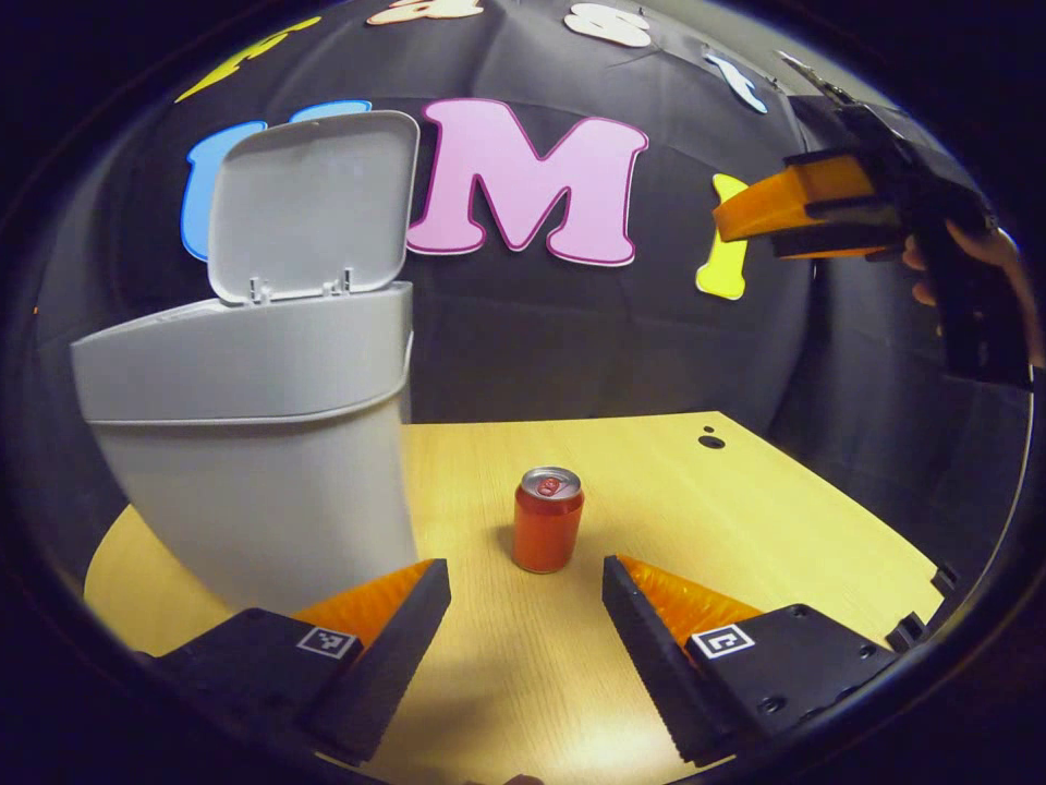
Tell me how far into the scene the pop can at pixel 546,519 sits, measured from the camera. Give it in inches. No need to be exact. about 12 inches
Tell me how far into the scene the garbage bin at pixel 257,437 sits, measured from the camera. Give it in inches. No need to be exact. about 4 inches
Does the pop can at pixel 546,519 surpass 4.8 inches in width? no
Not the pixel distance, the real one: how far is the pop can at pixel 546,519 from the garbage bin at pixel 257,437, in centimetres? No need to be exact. about 25 centimetres
